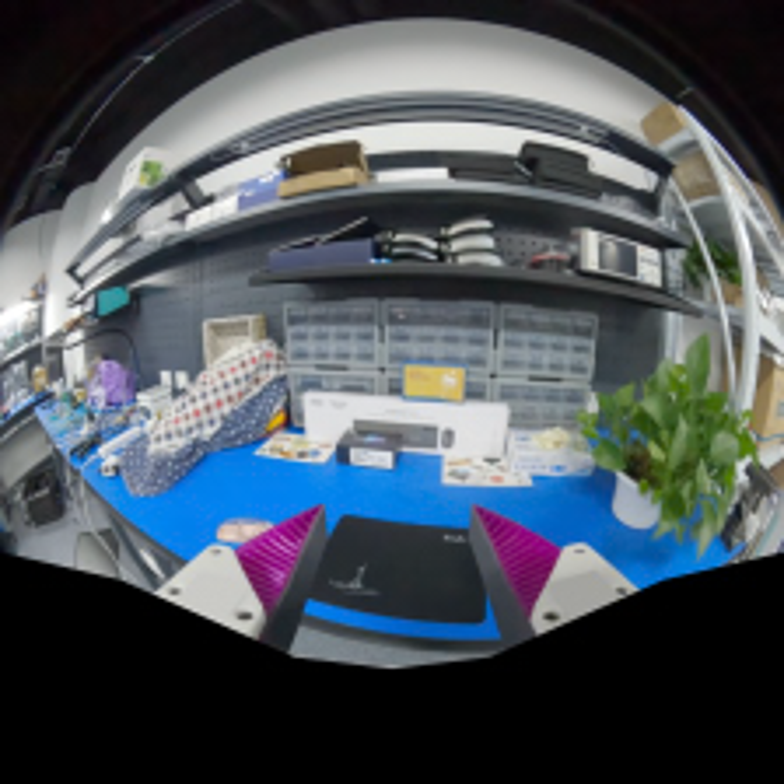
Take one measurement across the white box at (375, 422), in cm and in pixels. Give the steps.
True size ≈ 54.2 cm
Edges: (304, 418), (507, 431)
Size in pixels = √((507 - 304)² + (431 - 418)²) = 203 px
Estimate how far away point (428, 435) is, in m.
0.772
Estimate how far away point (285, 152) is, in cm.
80.9
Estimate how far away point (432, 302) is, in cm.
73.8
